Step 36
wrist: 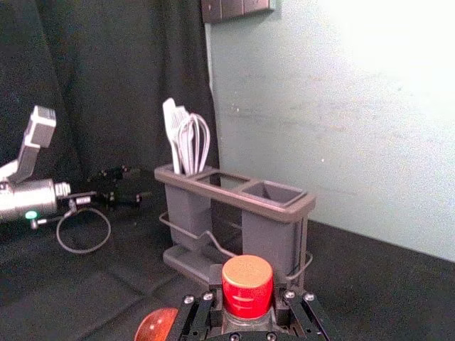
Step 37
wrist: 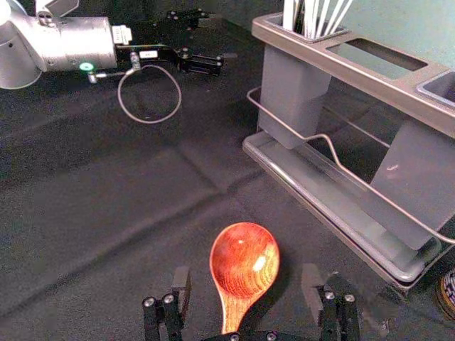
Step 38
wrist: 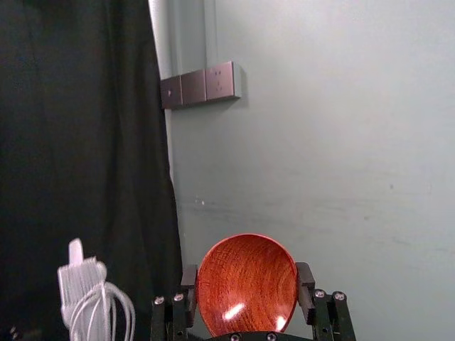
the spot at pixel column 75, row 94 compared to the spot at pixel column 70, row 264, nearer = spot at pixel column 70, row 264
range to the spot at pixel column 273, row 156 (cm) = 70.6
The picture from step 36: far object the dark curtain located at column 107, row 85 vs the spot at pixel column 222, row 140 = spot at pixel column 222, row 140
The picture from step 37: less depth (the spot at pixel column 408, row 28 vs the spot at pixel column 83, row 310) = spot at pixel column 83, row 310
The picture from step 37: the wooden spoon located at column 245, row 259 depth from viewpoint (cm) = 25.8
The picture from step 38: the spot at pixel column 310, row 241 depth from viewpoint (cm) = 67.5
